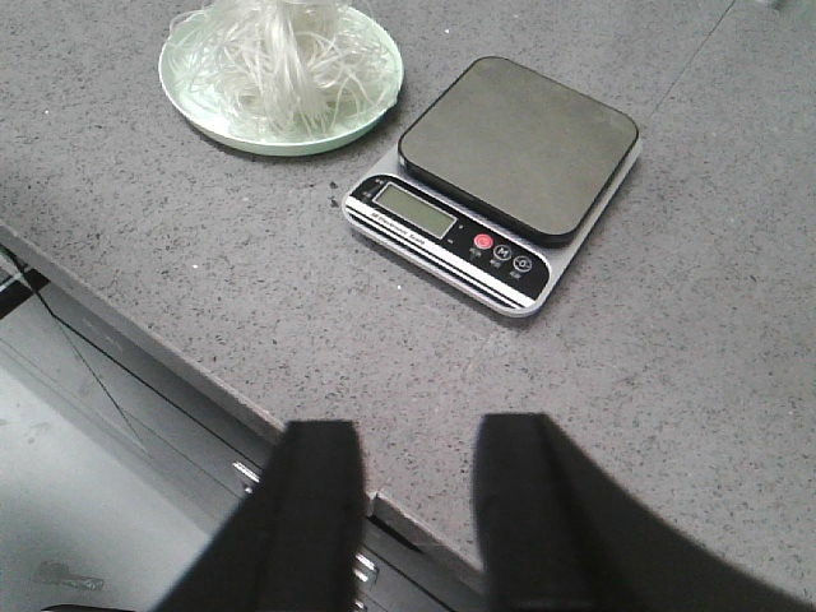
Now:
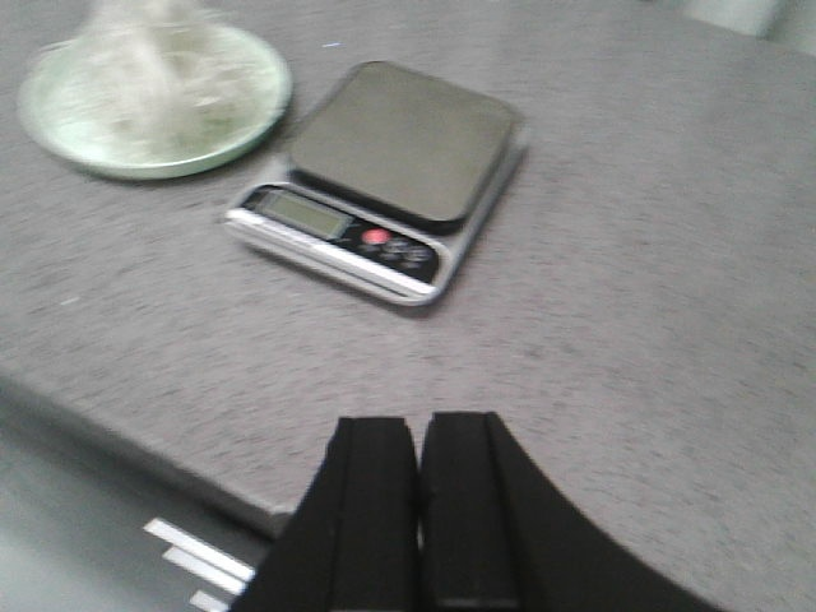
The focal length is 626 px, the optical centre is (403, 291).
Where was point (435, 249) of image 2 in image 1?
[541, 261]
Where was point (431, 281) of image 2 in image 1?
[535, 295]
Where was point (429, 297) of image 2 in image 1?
[530, 310]
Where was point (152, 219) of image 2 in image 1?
[270, 196]
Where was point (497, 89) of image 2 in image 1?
[615, 94]
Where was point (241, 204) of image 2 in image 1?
[355, 192]
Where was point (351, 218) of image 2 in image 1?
[460, 220]
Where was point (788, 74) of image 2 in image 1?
out of view
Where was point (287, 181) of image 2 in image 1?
[400, 174]
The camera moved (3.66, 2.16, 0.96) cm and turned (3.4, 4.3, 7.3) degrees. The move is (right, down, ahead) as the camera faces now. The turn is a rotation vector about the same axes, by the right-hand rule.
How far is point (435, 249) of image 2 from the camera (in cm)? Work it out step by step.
Match in image 1: (541, 261)
Lens distortion: small
Without the rotation = (541, 261) rotated by (-3.4, -4.3, -7.3) degrees = (490, 284)
Disparity in x = 490 − 435 = 55 px
Pixels from centre = 490 − 403 = 87 px
Depth = (focal length × move right − pixels from centre × move ahead) / disparity = (626 × 3.66 − 87 × 0.96) / 55 = (2291.16 − 83.52) / 55 = 2207.64 / 55 = 40.1 cm
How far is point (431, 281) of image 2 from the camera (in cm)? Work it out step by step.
Match in image 1: (535, 295)
Lens distortion: small
Without the rotation = (535, 295) rotated by (-3.4, -4.3, -7.3) degrees = (489, 318)
Disparity in x = 489 − 431 = 58 px
Pixels from centre = 489 − 403 = 86 px
Depth = (focal length × move right − pixels from centre × move ahead) / disparity = (626 × 3.66 − 86 × 0.96) / 58 = (2291.16 − 82.56) / 58 = 2208.6 / 58 = 38.1 cm
